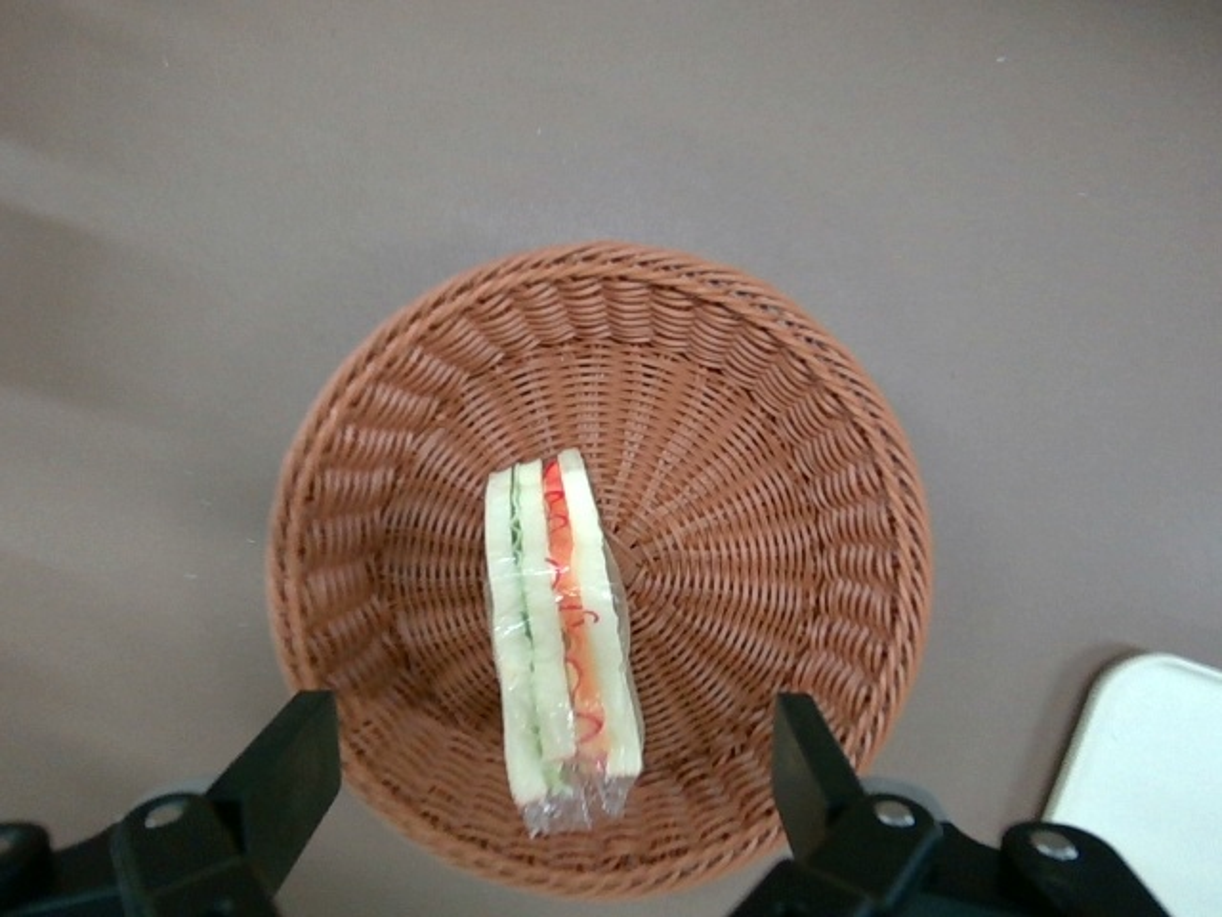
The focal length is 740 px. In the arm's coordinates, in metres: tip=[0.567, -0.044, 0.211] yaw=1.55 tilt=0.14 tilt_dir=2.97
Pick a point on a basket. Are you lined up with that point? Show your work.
Basket: at (766, 400)
Going straight down, the gripper lands at: (577, 590)
Error right in the picture ≈ 0.091 m
Error up in the picture ≈ 0.078 m
Picture right, in the arm's axes = (cos(yaw), sin(yaw)) = (cos(1.55), sin(1.55)) = (0.021, 1.000)
Picture up, in the arm's axes = (-sin(yaw), cos(yaw)) = (-1.000, 0.021)
Move = error right × picture right + error up × picture up = 0.091 × (0.021, 1.000) + 0.078 × (-1.000, 0.021) = (-0.076, 0.093) m
New position = tip + move = (0.567, -0.044) + (-0.076, 0.093) = (0.491, 0.049) m
Length of the move = √((-0.076)² + 0.093²) = 0.120 m
Lined up (within 0.02 m)? 0.120 ≥ 0.02, so no
